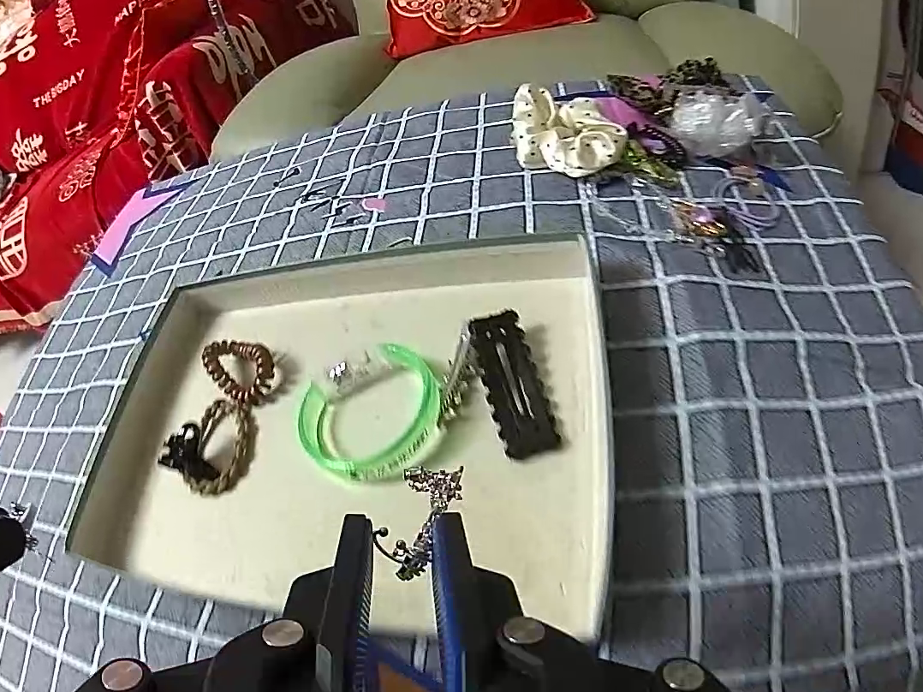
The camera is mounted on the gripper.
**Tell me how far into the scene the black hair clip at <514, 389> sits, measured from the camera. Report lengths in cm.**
Its depth is about 26 cm.

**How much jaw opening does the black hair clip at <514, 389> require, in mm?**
28 mm or so.

